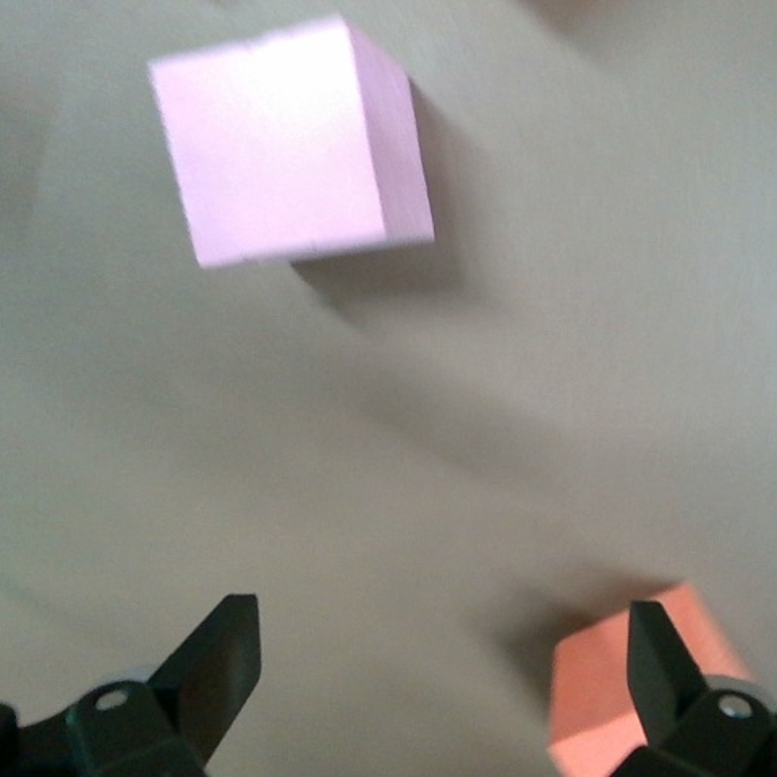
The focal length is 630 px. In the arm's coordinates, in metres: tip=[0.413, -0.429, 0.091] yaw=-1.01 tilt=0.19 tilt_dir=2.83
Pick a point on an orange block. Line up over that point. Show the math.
Orange block: pixel (596, 727)
Where the gripper would land: (493, 496)
Error right in the image ≈ 0.042 m
Error up in the image ≈ -0.059 m
Image right, in the arm's axes = (cos(yaw), sin(yaw)) = (cos(-1.01), sin(-1.01)) = (0.532, -0.847)
Image up, in the arm's axes = (-sin(yaw), cos(yaw)) = (0.847, 0.532)
Move = error right × image right + error up × image up = 0.042 × (0.532, -0.847) + (-0.059) × (0.847, 0.532) = (-0.028, -0.067) m
Goal = tip + move = (0.413, -0.429) + (-0.028, -0.067) = (0.385, -0.496) m
Distance to move = √((-0.028)² + (-0.067)²) = 0.073 m
Lined up already (within 0.02 m)? 0.073 ≥ 0.02, so no
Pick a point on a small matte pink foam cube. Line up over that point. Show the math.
Small matte pink foam cube: pixel (290, 125)
Where the gripper would land: (493, 496)
Error right in the image ≈ -0.048 m
Error up in the image ≈ 0.133 m
Image right, in the arm's axes = (cos(yaw), sin(yaw)) = (cos(-1.01), sin(-1.01)) = (0.532, -0.847)
Image up, in the arm's axes = (-sin(yaw), cos(yaw)) = (0.847, 0.532)
Move = error right × image right + error up × image up = -0.048 × (0.532, -0.847) + 0.133 × (0.847, 0.532) = (0.087, 0.111) m
Goal = tip + move = (0.413, -0.429) + (0.087, 0.111) = (0.500, -0.318) m
Distance to move = √(0.087² + 0.111²) = 0.141 m
Lined up already (within 0.02 m)? 0.141 ≥ 0.02, so no
